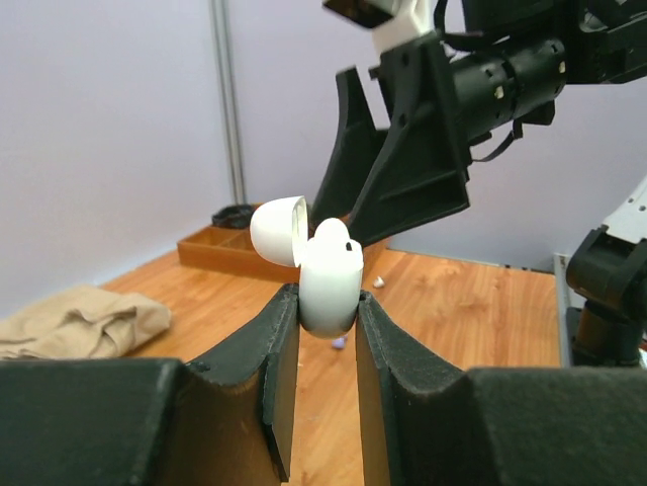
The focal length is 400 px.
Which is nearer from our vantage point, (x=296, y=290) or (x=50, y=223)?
(x=296, y=290)

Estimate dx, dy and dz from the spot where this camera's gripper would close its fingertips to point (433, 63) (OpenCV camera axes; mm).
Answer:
(56, -116, 60)

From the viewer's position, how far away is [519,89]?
26.3cm

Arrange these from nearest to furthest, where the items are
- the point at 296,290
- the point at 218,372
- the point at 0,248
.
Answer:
the point at 218,372
the point at 296,290
the point at 0,248

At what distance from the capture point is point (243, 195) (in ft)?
3.346

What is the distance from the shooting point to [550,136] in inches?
27.14

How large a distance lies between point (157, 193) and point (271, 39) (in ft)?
1.346

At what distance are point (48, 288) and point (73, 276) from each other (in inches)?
1.68

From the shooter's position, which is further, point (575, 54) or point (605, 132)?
point (605, 132)

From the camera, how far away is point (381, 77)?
10.85 inches

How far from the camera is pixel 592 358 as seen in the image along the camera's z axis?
1.487 ft

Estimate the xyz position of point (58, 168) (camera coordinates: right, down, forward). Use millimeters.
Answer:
(-432, -124, 621)

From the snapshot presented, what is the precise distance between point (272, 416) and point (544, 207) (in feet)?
2.564

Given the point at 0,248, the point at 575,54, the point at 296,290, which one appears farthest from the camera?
the point at 0,248

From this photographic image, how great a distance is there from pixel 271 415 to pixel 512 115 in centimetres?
27.1

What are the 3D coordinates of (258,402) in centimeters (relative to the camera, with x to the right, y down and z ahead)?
(-1.2, 2.7, 6.7)

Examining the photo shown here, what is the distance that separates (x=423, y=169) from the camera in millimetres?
237

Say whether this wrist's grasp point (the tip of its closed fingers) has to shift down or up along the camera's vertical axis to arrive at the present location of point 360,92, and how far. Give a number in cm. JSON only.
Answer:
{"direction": "up", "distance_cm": 13.1}

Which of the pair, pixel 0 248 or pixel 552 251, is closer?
pixel 0 248

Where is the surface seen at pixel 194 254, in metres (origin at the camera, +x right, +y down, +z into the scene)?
(-0.248, 0.015, 0.724)

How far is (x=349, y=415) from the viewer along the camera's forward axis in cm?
40.4

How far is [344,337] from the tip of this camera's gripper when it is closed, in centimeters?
38.1

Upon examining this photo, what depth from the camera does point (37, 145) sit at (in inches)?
23.22

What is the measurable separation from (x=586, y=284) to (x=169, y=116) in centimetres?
77.5

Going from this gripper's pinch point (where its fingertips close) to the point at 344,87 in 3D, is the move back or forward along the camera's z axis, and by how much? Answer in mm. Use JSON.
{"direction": "forward", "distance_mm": 139}

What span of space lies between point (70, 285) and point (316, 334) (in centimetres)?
69.2

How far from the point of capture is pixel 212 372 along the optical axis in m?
0.070
